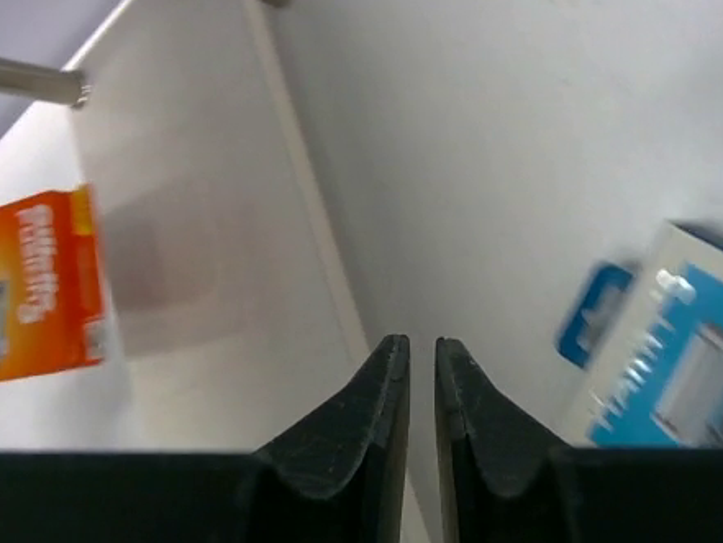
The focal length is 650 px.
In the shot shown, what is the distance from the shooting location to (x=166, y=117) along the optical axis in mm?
409

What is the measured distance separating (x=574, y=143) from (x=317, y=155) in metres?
0.173

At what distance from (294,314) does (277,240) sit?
0.132 feet

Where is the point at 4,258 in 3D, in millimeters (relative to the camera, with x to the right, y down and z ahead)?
(-209, -8, 398)

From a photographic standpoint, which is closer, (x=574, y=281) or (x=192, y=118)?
(x=574, y=281)

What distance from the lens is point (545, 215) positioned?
1.042ft

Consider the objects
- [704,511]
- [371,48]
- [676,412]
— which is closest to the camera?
[704,511]

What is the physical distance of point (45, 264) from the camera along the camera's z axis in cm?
38.2

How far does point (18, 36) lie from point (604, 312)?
1.887 ft

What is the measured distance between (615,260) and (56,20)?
540 mm

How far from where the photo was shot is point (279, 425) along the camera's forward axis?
0.356 meters

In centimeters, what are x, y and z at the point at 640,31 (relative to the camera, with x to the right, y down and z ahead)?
(12.8, -11.0, 28.2)

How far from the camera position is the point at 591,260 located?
303 mm

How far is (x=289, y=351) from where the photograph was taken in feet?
1.145

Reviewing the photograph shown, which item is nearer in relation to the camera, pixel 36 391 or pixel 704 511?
pixel 704 511

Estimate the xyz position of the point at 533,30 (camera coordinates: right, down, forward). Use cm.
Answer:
(8.7, -12.2, 31.6)

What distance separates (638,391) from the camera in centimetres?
26.0

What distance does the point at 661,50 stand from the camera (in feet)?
0.907

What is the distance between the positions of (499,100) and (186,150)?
0.190 metres

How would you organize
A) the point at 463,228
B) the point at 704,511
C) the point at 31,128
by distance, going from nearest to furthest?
the point at 704,511 < the point at 463,228 < the point at 31,128

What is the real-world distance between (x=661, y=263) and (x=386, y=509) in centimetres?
19.8

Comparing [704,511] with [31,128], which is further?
[31,128]

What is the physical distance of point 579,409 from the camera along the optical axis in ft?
0.910
